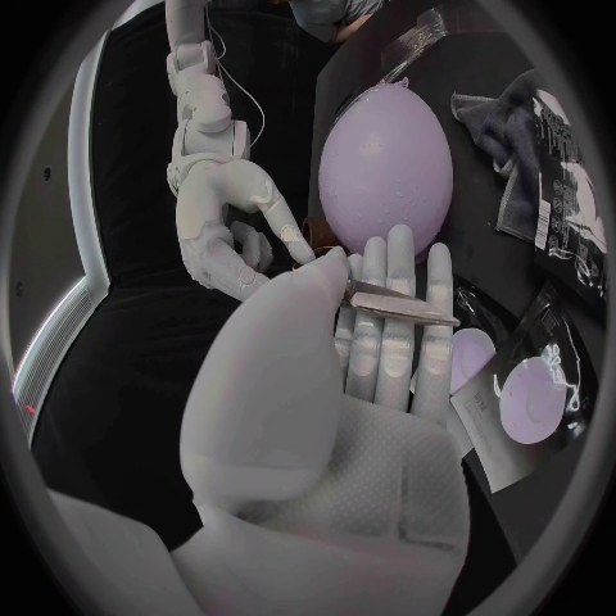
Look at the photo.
| the spot at pixel <326, 241> vs the spot at pixel <461, 302> closest | The spot at pixel <461, 302> |
| closer to viewer the spot at pixel <447, 172> vs the spot at pixel <457, 388> | The spot at pixel <447, 172> |
| camera range to the spot at pixel <367, 234> | 152 millimetres |
| point-to-point distance the spot at pixel <447, 172>–the spot at pixel <326, 241> | 295 millimetres |
